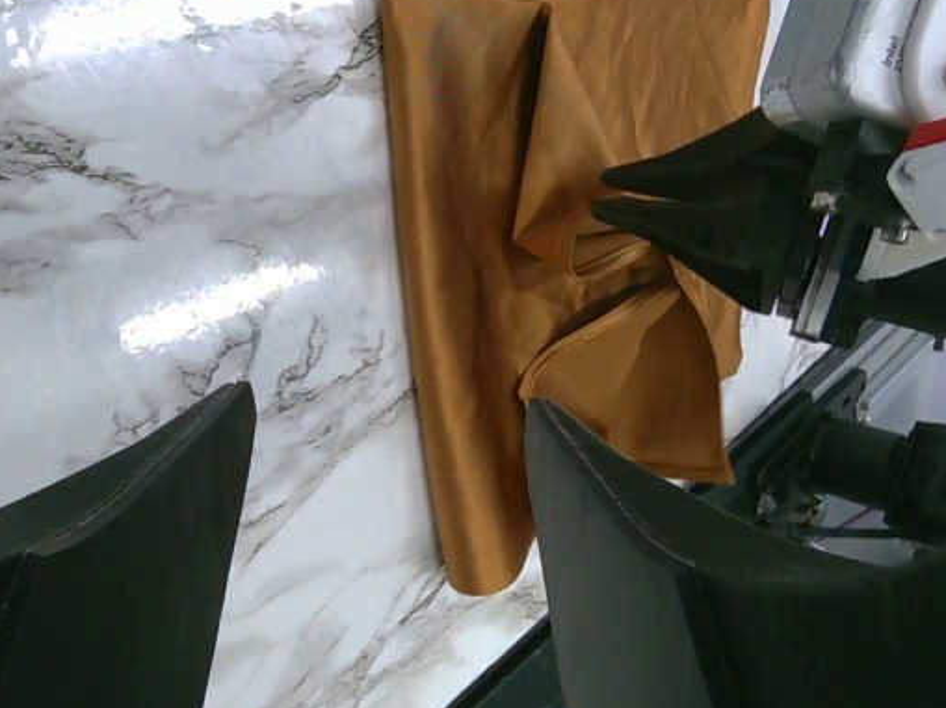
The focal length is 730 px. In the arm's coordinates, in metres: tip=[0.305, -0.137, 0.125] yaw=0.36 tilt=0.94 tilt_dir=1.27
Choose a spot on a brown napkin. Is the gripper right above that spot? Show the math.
Brown napkin: pixel (521, 90)
Where the gripper would land: (176, 334)
Error right in the image: about 0.150 m
Error up in the image: about 0.087 m
Image right, in the arm's axes = (cos(yaw), sin(yaw)) = (cos(0.36), sin(0.36)) = (0.936, 0.352)
Image up, in the arm's axes = (-sin(yaw), cos(yaw)) = (-0.352, 0.936)
Move = error right * image right + error up * image up = 0.150 * (0.936, 0.352) + 0.087 * (-0.352, 0.936) = (0.110, 0.134) m
Target = tip + move = (0.305, -0.137) + (0.110, 0.134) = (0.415, -0.003) m
Distance to move = sqrt(0.110^2 + 0.134^2) = 0.173 m
Lined up (within 0.02 m)? 0.173 >= 0.02, so no
